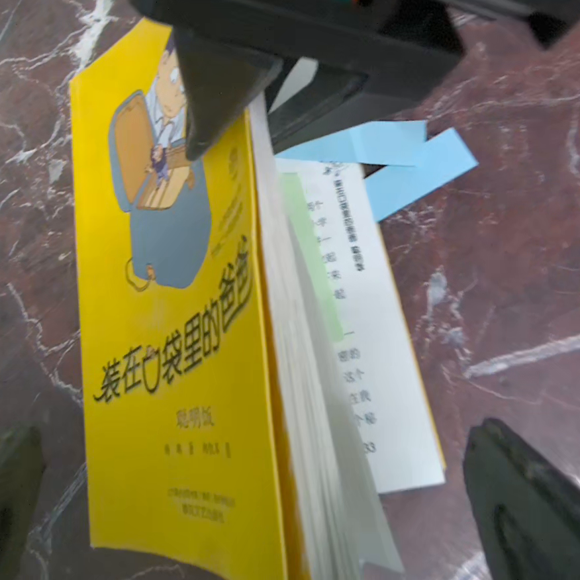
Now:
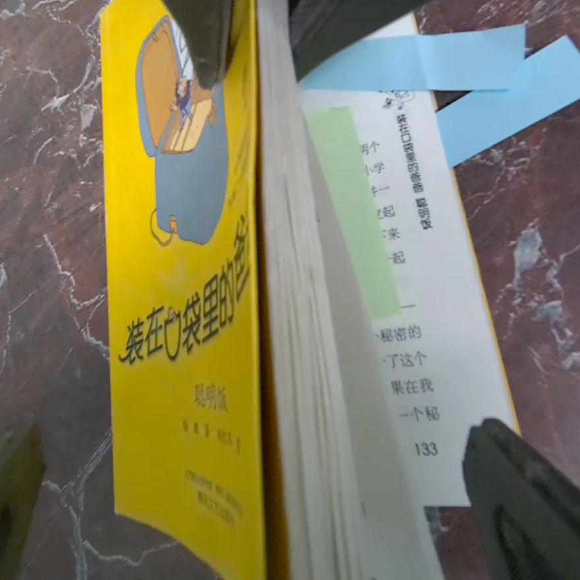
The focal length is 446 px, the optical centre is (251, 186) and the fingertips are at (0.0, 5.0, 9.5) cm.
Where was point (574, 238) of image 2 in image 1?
[468, 279]
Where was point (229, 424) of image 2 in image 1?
[215, 436]
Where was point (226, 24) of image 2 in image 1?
[227, 122]
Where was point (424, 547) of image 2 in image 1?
[381, 528]
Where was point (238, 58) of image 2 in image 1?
[223, 141]
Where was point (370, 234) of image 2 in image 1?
[319, 275]
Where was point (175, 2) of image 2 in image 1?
[200, 111]
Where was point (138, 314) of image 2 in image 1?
[113, 355]
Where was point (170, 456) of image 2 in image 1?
[151, 479]
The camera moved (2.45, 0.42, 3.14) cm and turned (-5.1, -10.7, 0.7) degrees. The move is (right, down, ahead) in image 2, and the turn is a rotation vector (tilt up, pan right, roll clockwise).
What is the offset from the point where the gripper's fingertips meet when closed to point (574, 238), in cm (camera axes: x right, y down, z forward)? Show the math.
Same point in image 1: (468, 279)
Lens distortion: small
Without the rotation = (468, 279) rotated by (5.1, 10.7, -0.7) degrees = (579, 243)
Parallax in x = 579 - 574 = 5 px, too small to triangulate
Estimated depth ~ 14.3 cm
Right of the camera = (x - centre x) * depth / focal length = (574 - 251) * 14.3 / 446 = 10.4 cm
Down from the camera = (y - centre y) * depth / focal length = (238 - 186) * 14.3 / 446 = 1.7 cm
From the fingertips = (right, down, depth) - fingertips = (10.4, 1.7, 14.3) - (0.0, 5.0, 9.5) = (10.4, -3.3, 4.8) cm
Between the fingers? no
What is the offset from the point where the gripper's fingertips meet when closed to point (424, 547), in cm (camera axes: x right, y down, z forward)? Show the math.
Same point in image 1: (381, 528)
Lens distortion: small, but non-square pixels can throw off triangulation
Estimated depth ~ 13.9 cm
Right of the camera ~ 5.4 cm
Down from the camera ~ 10.6 cm
From the fingertips = (right, down, depth) - fingertips = (5.4, 10.6, 13.9) - (0.0, 5.0, 9.5) = (5.4, 5.6, 4.4) cm
Between the fingers? no
